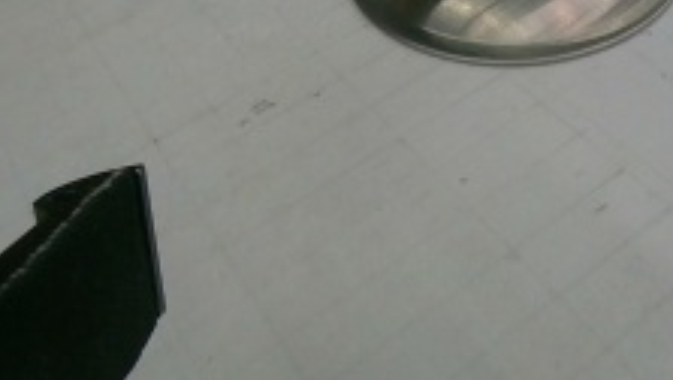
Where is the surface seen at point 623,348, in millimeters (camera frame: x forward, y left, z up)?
(173, -78, -43)

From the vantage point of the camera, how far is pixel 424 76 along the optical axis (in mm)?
245

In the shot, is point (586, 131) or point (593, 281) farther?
point (586, 131)

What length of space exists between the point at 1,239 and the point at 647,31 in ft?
0.803

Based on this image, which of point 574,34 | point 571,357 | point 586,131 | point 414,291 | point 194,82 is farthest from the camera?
point 194,82

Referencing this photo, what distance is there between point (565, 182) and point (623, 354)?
0.191 feet

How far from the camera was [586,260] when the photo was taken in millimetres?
190

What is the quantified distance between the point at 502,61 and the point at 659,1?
6.8cm

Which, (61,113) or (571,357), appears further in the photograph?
(61,113)

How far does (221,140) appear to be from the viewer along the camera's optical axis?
0.804ft

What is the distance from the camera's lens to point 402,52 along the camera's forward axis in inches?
10.03

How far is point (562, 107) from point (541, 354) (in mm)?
91

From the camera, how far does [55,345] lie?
0.235 ft

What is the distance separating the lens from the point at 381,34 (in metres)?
0.263

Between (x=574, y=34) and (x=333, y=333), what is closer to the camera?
(x=333, y=333)

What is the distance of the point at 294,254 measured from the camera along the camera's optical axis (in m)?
0.211

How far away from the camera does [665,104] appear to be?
8.54 inches

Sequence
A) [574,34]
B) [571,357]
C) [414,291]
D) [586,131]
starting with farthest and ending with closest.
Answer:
1. [574,34]
2. [586,131]
3. [414,291]
4. [571,357]

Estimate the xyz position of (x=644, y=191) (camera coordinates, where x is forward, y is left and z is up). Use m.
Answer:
(0.199, -0.097, -0.001)

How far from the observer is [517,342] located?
18.0cm

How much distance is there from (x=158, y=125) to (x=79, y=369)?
189 mm

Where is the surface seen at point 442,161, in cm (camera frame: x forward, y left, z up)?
(22.1, -3.6, 1.0)

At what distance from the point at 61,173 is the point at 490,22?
0.171m
